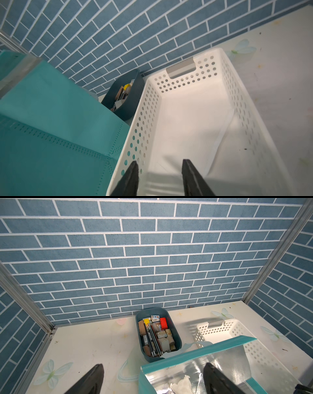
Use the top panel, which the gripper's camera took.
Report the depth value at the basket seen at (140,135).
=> 25.6 centimetres
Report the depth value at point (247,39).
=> 36.2 centimetres
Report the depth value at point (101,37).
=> 51.6 centimetres
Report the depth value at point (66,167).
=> 17.0 centimetres
